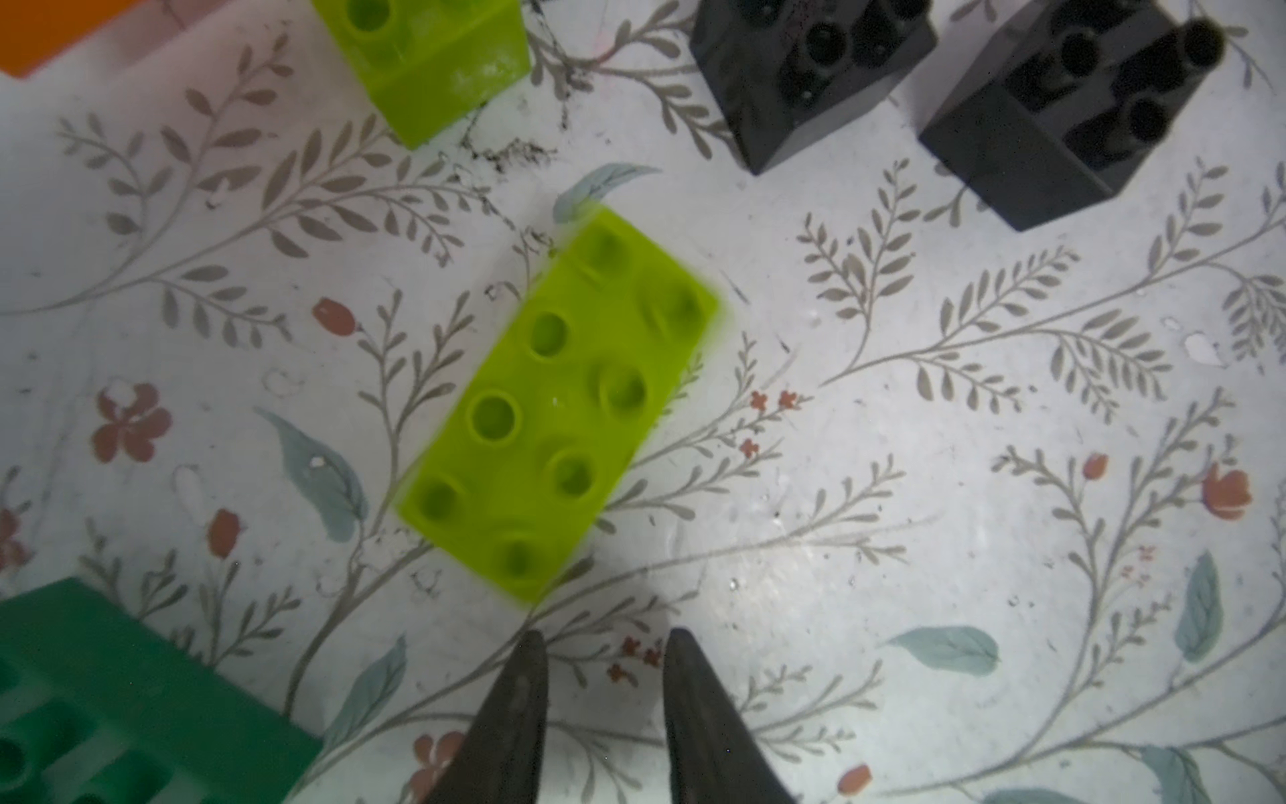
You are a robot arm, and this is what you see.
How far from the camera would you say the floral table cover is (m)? ~0.101 meters
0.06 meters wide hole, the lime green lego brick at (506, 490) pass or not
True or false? true
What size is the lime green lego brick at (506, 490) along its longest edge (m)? ~0.072 meters
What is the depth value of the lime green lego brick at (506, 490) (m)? ~0.091 meters
